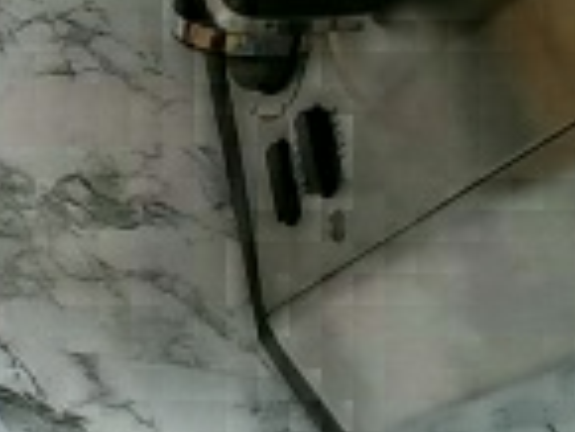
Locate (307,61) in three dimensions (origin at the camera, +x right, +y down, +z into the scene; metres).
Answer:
(0.004, -0.028, 0.224)

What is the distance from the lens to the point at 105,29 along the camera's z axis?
0.280m

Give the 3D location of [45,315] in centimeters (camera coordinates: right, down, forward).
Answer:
(-5.0, 2.1, 25.3)

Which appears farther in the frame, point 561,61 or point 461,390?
point 461,390

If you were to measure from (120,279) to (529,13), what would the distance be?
0.405 ft

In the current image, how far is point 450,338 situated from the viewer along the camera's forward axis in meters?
0.200

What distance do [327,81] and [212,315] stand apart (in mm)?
72

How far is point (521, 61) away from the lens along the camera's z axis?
17.0 centimetres

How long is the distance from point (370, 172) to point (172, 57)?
0.094 metres

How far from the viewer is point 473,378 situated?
7.93 inches

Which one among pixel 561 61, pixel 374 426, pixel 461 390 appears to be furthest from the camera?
pixel 374 426

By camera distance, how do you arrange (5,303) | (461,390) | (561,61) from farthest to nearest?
(5,303)
(461,390)
(561,61)

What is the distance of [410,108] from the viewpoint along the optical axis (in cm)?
19.4

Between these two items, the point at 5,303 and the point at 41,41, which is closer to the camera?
the point at 5,303

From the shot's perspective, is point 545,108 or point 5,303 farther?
point 5,303

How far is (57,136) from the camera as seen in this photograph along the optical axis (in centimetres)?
26.7

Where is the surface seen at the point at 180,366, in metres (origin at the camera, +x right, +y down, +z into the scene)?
(-0.023, 0.032, 0.262)

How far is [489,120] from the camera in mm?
176

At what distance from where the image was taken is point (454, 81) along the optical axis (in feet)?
0.602

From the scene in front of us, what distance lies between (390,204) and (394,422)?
0.046 metres

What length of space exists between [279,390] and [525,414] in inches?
1.97

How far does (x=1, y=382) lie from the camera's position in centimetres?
24.6

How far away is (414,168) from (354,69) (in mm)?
24
